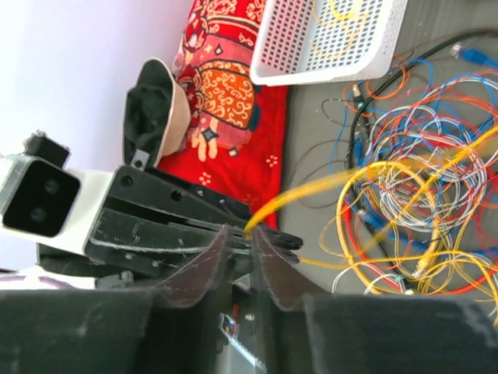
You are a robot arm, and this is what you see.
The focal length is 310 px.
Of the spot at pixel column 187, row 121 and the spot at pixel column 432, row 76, the spot at pixel column 432, row 76 is lower.
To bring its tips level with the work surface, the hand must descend 34.6 centimeters.
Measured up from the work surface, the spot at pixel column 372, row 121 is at 0.0 centimeters.
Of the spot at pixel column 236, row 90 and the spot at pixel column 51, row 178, the spot at pixel column 51, row 178 is higher.
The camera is 44.1 centimeters above the work surface.
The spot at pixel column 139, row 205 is 37.2 centimeters above the work surface.
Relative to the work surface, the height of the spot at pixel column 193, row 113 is 15.9 centimeters.
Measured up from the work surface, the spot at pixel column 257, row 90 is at 8.7 centimeters.
